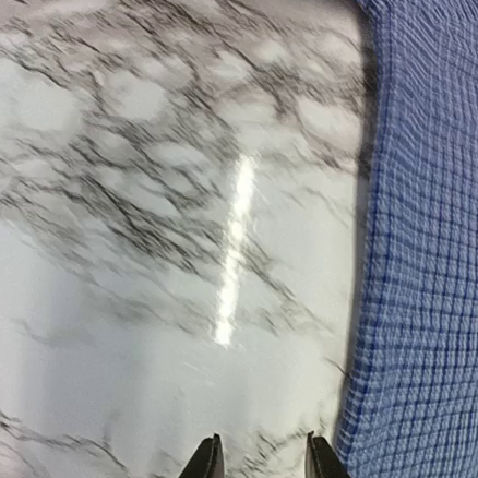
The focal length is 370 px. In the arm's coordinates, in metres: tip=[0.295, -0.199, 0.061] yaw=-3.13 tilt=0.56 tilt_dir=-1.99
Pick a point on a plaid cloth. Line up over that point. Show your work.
Plaid cloth: pixel (474, 408)
Going straight down, the gripper lands at: (232, 400)
Offset right in the image: about 0.130 m
Offset up in the image: about -0.023 m
Image right, in the arm's axes = (cos(yaw), sin(yaw)) = (cos(-3.13), sin(-3.13)) = (-1.000, -0.012)
Image up, in the arm's axes = (-sin(yaw), cos(yaw)) = (0.012, -1.000)
Move = offset right * image right + offset up * image up = 0.130 * (-1.000, -0.012) + (-0.023) * (0.012, -1.000) = (-0.130, 0.021) m
Target = tip + move = (0.295, -0.199) + (-0.130, 0.021) = (0.165, -0.178) m
Length of the move = sqrt((-0.130)^2 + 0.021^2) = 0.132 m
Lined up before moving (within 0.02 m)? 0.132 >= 0.02, so no
